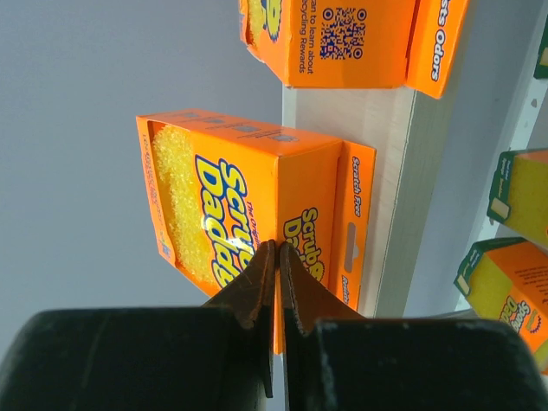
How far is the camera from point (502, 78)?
1.234 feet

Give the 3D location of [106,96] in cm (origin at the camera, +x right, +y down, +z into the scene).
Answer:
(-18.7, -12.2, 38.5)

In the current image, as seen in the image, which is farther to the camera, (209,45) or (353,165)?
(209,45)

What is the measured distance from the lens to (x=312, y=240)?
157 millimetres

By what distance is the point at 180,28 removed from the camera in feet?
1.195

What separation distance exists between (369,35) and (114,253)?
455 mm

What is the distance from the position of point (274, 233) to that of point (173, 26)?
1.040 feet

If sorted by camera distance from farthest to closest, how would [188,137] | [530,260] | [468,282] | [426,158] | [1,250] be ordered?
[1,250] → [468,282] → [530,260] → [188,137] → [426,158]

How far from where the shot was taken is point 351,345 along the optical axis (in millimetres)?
31

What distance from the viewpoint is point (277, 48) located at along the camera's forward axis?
111 millimetres

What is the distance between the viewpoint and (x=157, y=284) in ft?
1.646

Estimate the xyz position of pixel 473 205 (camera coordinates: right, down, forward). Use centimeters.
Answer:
(27.8, 0.0, 46.4)

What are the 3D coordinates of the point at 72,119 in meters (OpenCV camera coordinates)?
(-0.229, -0.097, 0.389)

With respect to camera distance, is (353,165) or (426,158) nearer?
(426,158)

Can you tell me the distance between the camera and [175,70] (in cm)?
38.2

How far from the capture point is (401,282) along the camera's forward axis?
152mm

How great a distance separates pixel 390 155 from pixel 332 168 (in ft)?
0.094

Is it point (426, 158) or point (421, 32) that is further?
point (426, 158)

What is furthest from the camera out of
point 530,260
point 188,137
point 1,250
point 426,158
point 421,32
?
point 1,250

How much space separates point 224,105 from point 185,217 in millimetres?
241

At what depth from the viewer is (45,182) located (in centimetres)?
41.0

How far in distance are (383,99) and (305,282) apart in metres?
0.076
